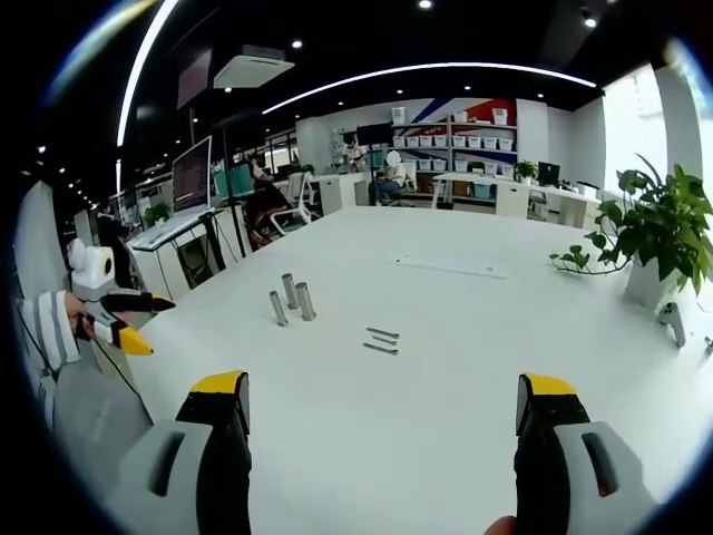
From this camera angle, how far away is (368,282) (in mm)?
488

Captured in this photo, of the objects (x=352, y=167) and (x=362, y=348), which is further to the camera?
(x=352, y=167)

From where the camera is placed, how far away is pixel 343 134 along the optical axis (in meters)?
5.386

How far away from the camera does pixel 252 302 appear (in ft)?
1.465

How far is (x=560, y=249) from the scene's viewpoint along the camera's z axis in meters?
0.569

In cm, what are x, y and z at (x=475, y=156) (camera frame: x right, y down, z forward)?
(228.6, -254.4, 439.7)

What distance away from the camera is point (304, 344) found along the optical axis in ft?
1.091

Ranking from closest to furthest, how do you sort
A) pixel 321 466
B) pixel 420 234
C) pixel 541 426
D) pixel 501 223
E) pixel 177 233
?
pixel 541 426 → pixel 321 466 → pixel 177 233 → pixel 420 234 → pixel 501 223

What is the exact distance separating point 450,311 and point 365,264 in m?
0.253

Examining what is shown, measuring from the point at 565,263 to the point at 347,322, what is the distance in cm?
57.2

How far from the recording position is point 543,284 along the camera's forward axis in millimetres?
416

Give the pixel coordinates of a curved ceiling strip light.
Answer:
[432, 66]

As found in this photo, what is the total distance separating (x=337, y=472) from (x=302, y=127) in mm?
6827

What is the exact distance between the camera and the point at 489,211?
426.9 cm

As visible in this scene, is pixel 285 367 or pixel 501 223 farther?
pixel 501 223

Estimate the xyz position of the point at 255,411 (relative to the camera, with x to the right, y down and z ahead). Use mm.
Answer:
(-140, 169, 223)

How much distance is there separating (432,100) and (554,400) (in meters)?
6.160

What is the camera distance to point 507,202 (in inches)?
94.20
